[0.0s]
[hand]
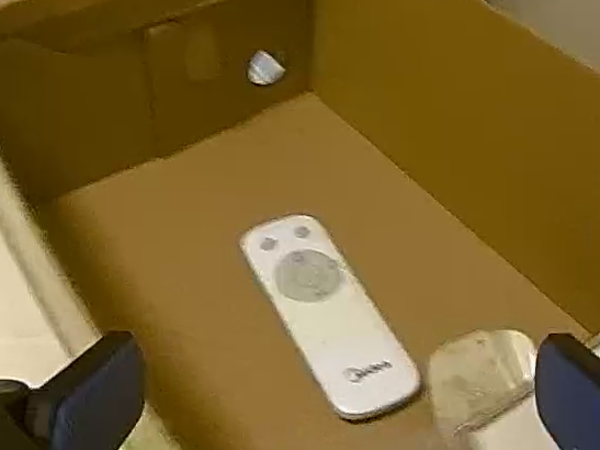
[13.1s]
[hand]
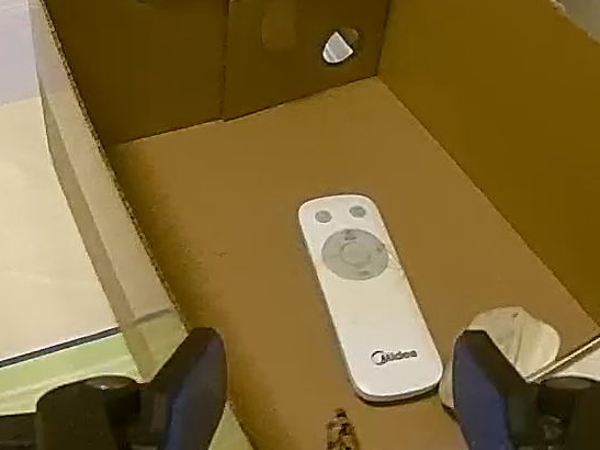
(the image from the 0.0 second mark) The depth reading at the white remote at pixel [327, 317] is 36.6cm.
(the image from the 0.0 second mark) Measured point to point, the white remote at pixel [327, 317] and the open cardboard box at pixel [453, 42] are 14.1cm apart.
